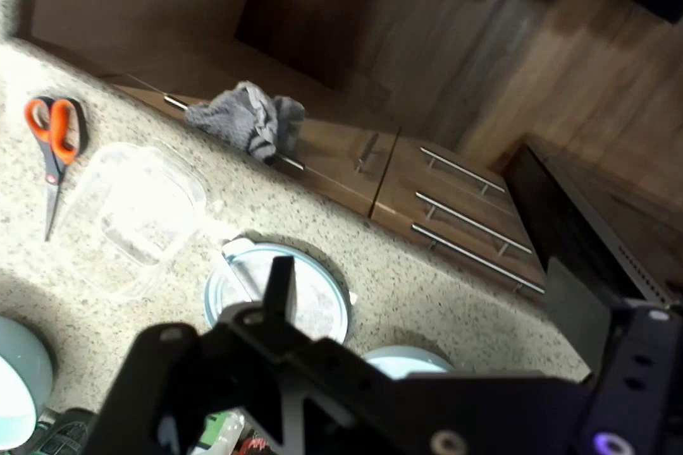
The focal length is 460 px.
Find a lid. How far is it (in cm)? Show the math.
Pixel: (133, 212)
Edges: (78, 183), (176, 252)
Size in the image = √((176 - 78)² + (252 - 183)²) = 120 px
Physical size ≈ 14.7 cm
Depth = focal length × physical size / size in the image = 460 × 14.7 / 120 = 56.4 cm
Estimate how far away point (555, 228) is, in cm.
82.9
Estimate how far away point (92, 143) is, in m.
0.553
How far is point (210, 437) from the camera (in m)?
0.711
